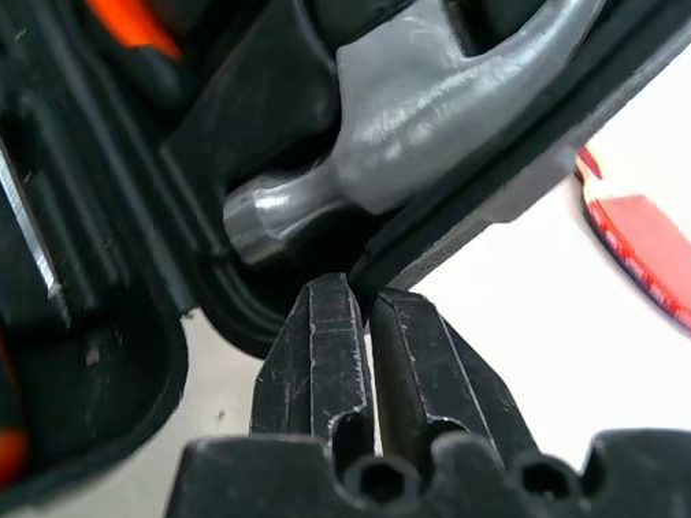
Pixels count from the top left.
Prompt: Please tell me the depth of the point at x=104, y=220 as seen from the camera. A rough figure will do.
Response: 5 inches or so.

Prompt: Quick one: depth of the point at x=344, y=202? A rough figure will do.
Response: Estimated at 5 inches.

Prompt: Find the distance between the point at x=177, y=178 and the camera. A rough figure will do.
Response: About 5 inches from the camera.

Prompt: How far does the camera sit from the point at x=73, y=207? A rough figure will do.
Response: It's about 5 inches away.

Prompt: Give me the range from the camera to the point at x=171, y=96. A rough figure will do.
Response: Roughly 6 inches.

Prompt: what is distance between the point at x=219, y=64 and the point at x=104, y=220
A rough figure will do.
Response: About 2 inches apart.

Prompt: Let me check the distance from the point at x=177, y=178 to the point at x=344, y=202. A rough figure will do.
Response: roughly 2 inches

